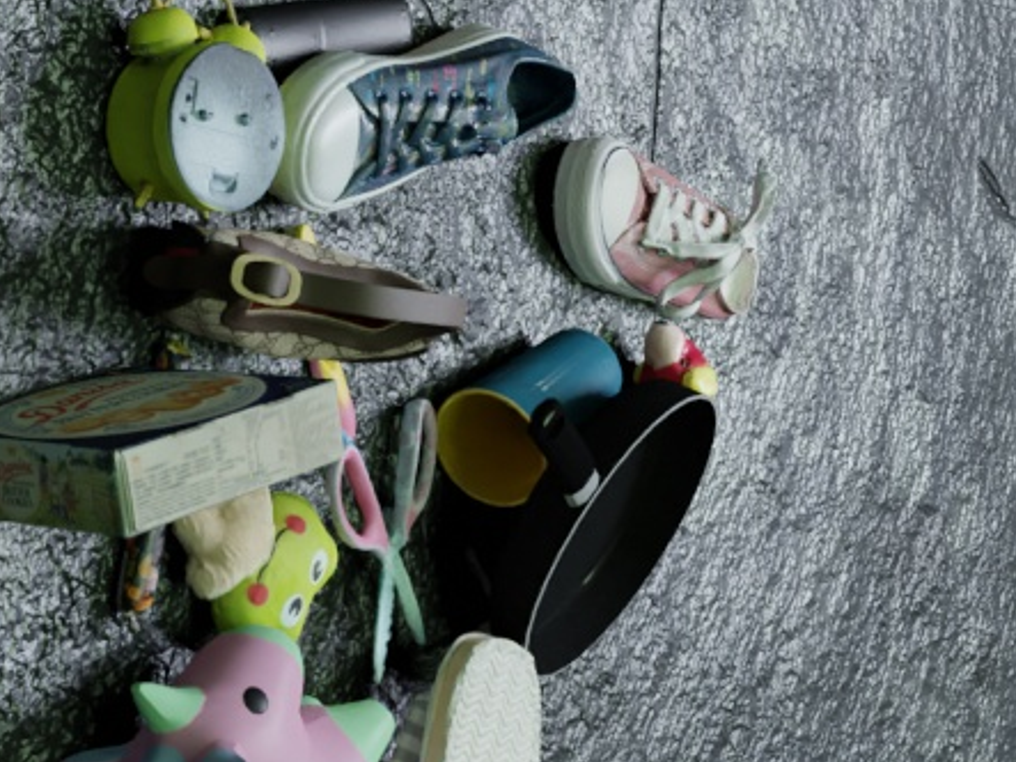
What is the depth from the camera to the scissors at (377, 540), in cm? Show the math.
Edges: (415, 398), (415, 647)
True size across the view ≈ 14.5 cm
Size in pixels = 647 − 398 = 249 px
Focal length ≈ 2100 px
Distance from the camera = focal length × true size ÷ size in pixels = 2100 × 14.5 ÷ 249 = 122.3 cm
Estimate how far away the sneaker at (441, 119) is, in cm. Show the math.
Edges: (271, 188), (573, 74)
True size across the view ≈ 17.9 cm
Size in pixels = √((573 − 271)² + (188 − 74)²) = 323 px
Distance from the camera = focal length × true size ÷ size in pixels = 2100 × 17.9 ÷ 323 = 116.4 cm
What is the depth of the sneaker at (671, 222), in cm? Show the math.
Edges: (551, 202), (767, 202)
True size across the view ≈ 14.3 cm
Size in pixels = 767 − 551 = 216 px
Distance from the camera = focal length × true size ÷ size in pixels = 2100 × 14.3 ÷ 216 = 139.0 cm
